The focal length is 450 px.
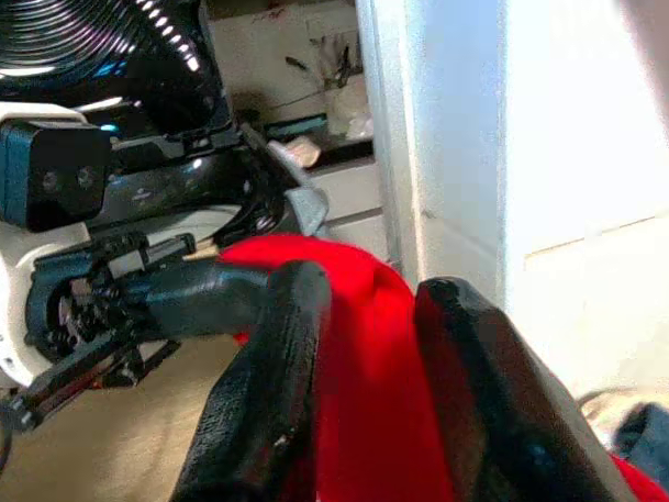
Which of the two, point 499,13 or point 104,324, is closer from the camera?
point 104,324

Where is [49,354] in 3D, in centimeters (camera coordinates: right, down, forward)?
(-11.0, 4.0, 17.3)

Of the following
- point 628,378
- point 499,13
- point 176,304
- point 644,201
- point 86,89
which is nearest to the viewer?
point 176,304

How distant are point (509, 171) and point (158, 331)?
218mm

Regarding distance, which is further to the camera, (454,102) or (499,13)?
(454,102)

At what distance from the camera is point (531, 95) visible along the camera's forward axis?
0.252m

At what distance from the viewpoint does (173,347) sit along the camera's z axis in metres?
0.184

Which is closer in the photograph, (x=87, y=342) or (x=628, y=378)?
(x=87, y=342)

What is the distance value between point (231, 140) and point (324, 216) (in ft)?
1.087

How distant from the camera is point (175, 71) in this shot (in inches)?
26.08

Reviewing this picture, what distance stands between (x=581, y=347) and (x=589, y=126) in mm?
174

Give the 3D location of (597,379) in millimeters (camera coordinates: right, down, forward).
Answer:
(217, 106, 365)

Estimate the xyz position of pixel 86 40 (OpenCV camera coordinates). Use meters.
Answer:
(-0.350, -0.298, 0.627)

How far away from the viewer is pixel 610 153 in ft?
0.920

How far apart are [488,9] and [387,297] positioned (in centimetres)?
19.6

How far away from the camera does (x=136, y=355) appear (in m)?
0.173

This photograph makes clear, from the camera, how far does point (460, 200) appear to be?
0.333m

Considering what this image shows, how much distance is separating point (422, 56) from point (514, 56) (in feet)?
0.322

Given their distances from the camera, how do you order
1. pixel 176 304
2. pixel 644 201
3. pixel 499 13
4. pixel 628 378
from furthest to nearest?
1. pixel 628 378
2. pixel 644 201
3. pixel 499 13
4. pixel 176 304

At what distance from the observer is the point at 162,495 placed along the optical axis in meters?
0.530

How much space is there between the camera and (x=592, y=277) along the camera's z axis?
0.319 meters

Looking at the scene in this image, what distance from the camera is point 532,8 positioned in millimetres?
233

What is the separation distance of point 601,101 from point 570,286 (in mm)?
127
